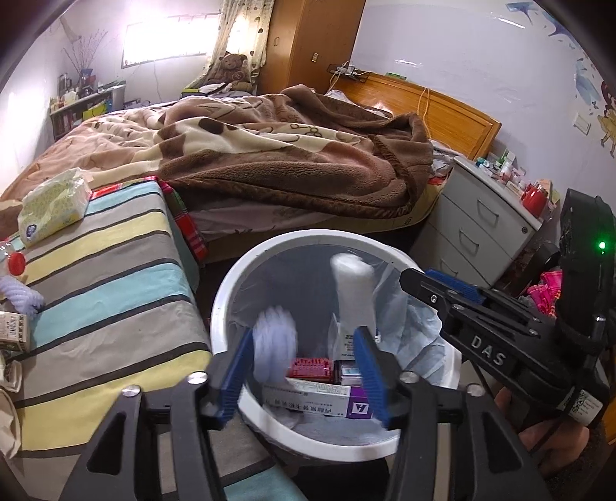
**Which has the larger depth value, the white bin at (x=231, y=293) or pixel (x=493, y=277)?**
pixel (x=493, y=277)

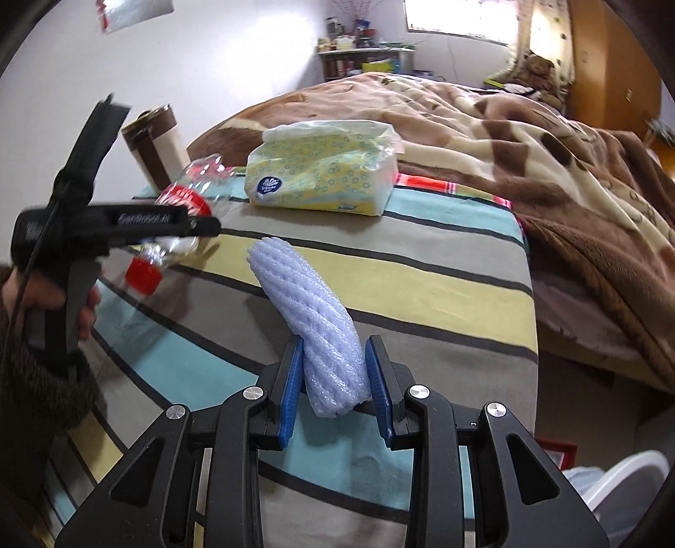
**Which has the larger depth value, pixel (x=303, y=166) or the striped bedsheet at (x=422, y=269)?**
pixel (x=303, y=166)

